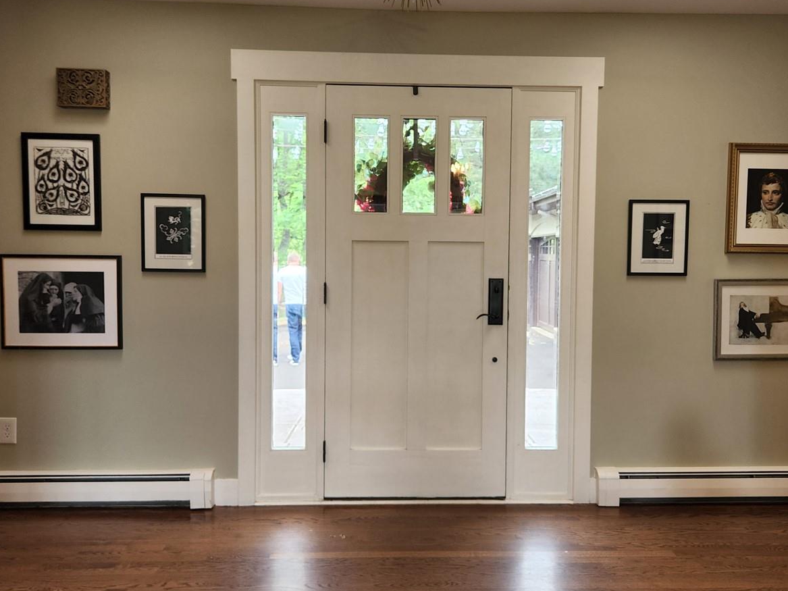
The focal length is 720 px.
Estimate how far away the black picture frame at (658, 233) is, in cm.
356.9
